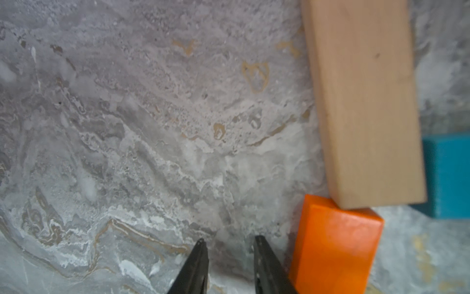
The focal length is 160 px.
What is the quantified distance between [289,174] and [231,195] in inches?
1.31

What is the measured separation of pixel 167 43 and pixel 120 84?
38mm

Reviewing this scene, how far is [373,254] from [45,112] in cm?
20.9

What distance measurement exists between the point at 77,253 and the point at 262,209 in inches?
6.11

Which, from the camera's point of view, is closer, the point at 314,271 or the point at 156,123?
the point at 314,271

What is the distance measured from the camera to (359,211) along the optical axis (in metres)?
0.07

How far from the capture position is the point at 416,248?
0.07 m

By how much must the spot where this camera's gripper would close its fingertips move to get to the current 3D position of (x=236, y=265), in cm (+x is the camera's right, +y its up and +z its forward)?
(0.3, -1.4, 0.4)

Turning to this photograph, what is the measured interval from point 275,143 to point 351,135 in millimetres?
32

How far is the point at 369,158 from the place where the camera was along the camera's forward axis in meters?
0.06

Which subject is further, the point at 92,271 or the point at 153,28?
the point at 92,271

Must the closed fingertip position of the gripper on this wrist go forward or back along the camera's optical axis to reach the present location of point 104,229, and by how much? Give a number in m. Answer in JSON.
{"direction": "forward", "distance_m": 0.026}

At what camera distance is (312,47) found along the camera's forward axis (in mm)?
65

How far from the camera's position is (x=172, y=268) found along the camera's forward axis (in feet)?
0.36

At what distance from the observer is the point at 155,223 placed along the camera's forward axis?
109 millimetres

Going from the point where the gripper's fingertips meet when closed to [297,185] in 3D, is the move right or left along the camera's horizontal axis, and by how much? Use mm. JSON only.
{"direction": "right", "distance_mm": 33}

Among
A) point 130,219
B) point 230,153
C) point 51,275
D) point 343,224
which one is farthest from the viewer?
point 51,275

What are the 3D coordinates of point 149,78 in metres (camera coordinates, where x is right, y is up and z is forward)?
(-0.047, 0.039, 0.096)

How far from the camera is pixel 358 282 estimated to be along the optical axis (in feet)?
0.23

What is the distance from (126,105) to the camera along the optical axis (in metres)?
0.10

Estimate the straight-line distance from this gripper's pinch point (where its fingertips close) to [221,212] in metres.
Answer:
0.02

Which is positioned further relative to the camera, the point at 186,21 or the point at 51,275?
the point at 51,275

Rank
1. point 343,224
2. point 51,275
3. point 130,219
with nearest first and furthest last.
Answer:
point 343,224, point 130,219, point 51,275

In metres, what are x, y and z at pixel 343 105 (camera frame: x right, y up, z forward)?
(0.043, 0.016, 0.062)

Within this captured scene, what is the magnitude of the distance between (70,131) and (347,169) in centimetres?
16.9

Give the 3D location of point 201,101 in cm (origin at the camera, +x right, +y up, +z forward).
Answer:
(-1.6, 2.5, 9.0)

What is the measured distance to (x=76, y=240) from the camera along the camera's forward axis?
131mm
